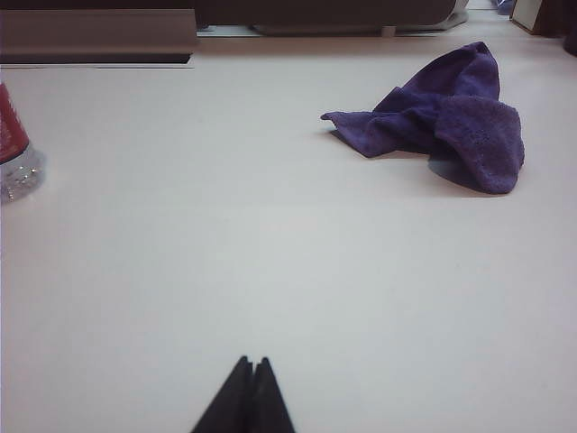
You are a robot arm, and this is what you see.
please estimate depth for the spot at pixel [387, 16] 0.698 metres
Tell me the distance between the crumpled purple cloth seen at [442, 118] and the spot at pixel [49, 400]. 0.344 metres
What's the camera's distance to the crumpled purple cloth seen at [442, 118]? 0.357 metres
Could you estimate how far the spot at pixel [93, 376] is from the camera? 0.220 metres
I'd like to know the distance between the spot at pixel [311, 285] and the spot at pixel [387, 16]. 0.592 metres
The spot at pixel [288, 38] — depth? 0.713 metres
